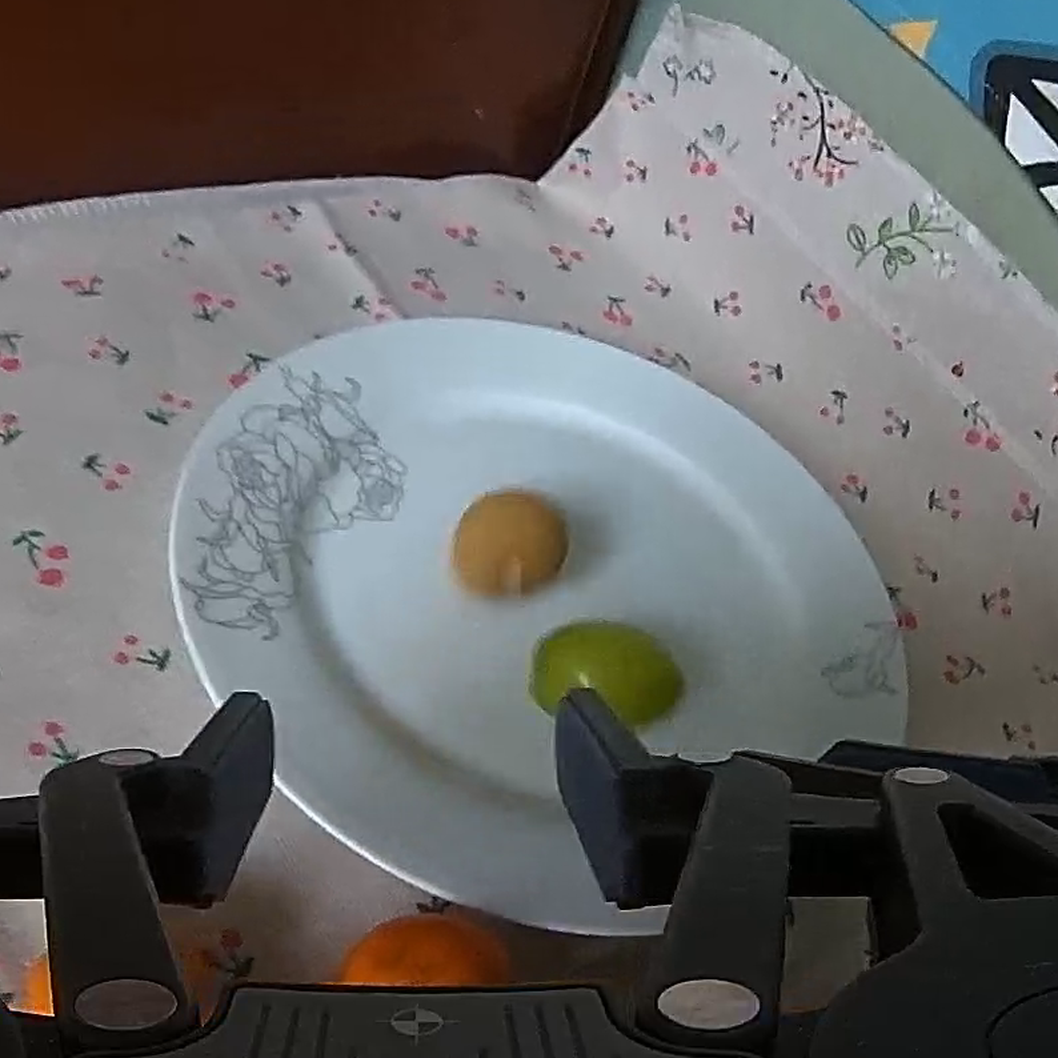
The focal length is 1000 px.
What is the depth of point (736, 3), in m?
0.373
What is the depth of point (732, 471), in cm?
31.4
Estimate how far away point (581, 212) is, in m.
0.427
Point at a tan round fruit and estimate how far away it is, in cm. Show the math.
Position in the image: (511, 541)
Edges: (449, 544), (568, 544)
Apparent size = 568 − 449 = 119 px
Physical size ≈ 3.2 cm
Depth = focal length × physical size ÷ apparent size = 1000 × 3.2 ÷ 119 = 26.9 cm
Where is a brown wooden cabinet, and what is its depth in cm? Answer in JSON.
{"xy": [44, 7], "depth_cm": 28.5}
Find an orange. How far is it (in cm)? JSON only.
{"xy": [423, 948], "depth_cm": 16.9}
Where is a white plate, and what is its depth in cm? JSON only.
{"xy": [685, 420], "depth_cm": 32.4}
